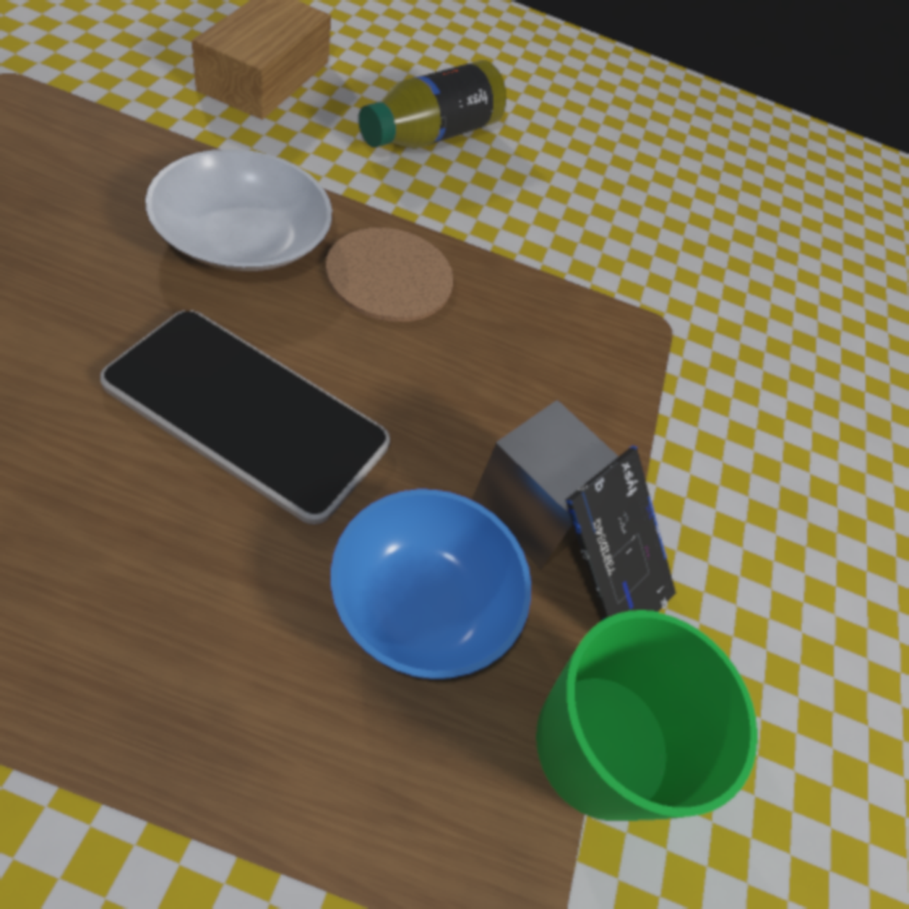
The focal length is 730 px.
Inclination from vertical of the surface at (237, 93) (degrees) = 0
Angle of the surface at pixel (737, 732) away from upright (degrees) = 5
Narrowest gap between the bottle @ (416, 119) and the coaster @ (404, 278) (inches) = 3.1
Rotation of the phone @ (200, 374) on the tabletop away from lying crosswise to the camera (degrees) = 31
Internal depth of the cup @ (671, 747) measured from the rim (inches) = 2.5
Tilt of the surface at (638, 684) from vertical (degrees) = 8
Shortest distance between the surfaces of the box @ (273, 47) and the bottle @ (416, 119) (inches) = 2.8
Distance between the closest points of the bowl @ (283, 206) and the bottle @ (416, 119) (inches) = 2.9
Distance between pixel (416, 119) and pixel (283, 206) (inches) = 5.0
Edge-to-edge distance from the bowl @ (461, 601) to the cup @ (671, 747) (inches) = 1.0
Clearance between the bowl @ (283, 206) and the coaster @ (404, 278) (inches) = 0.5
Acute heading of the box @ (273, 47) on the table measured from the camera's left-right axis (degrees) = 68
